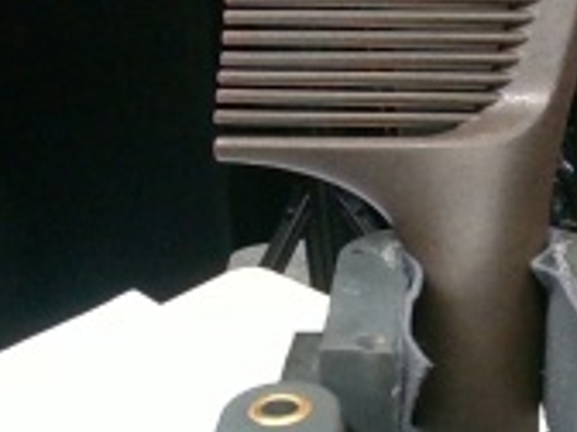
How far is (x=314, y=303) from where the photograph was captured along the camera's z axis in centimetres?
52.3

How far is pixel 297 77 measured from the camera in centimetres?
9.5

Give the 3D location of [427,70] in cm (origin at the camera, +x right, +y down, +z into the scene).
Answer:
(1.8, -1.8, 9.4)

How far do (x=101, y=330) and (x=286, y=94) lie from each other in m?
0.427

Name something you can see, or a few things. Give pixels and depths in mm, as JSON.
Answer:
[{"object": "brown comb", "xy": [441, 46], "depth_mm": 93}]

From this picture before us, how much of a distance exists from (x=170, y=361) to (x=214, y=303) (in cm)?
9.2

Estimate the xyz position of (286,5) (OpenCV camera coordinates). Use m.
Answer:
(0.000, -0.026, 0.096)

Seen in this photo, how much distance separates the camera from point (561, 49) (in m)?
0.089

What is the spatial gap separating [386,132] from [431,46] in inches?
0.48

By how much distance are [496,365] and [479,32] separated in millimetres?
42

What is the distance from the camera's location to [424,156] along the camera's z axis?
0.299ft

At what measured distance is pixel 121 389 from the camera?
1.435 feet

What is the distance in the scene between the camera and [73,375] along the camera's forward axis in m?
0.456

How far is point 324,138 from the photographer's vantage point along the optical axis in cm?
9.5

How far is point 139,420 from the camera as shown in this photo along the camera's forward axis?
1.343ft
